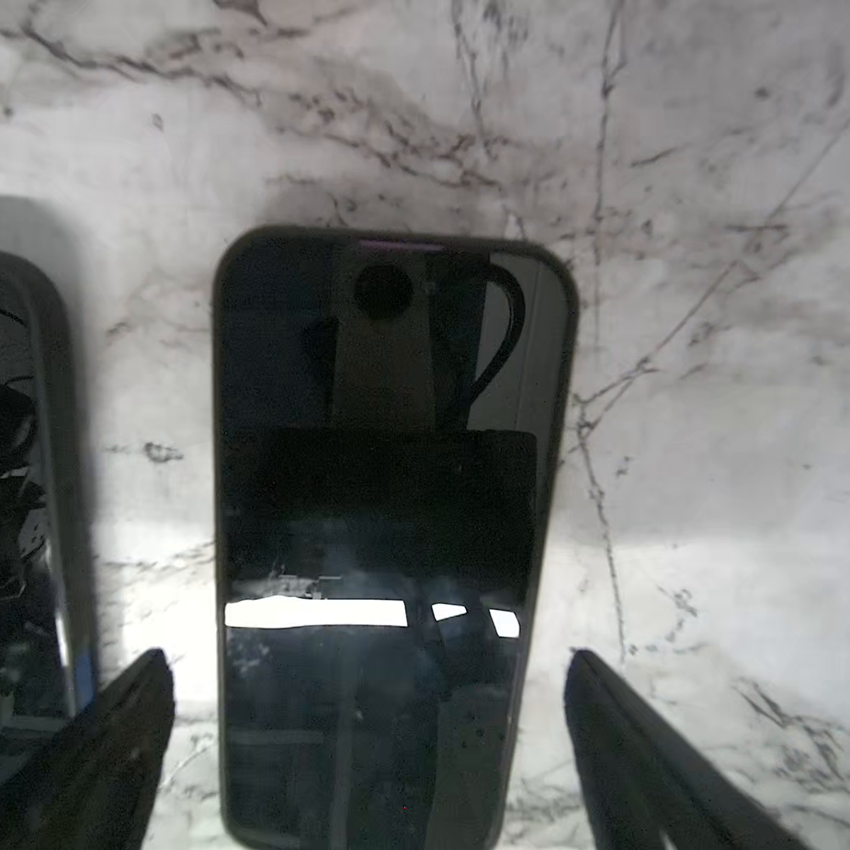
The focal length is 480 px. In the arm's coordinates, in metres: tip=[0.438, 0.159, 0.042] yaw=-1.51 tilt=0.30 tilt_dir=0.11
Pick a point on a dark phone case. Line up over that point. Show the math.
Dark phone case: at (10, 270)
Going straight down, the gripper lands at: (367, 612)
Offset right in the image ≈ -0.070 m
Offset up in the image ≈ 0.076 m
Image right, in the arm's axes = (cos(yaw), sin(yaw)) = (cos(-1.51), sin(-1.51)) = (0.061, -0.998)
Image up, in the arm's axes = (-sin(yaw), cos(yaw)) = (0.998, 0.061)
Move = offset right × image right + offset up × image up = -0.070 × (0.061, -0.998) + 0.076 × (0.998, 0.061) = (0.072, 0.074) m
New position = tip + move = (0.438, 0.159) + (0.072, 0.074) = (0.510, 0.233) m
Distance to move = √(0.072² + 0.074²) = 0.103 m
Lined up before moving (within 0.02 m)? 0.103 ≥ 0.02, so no
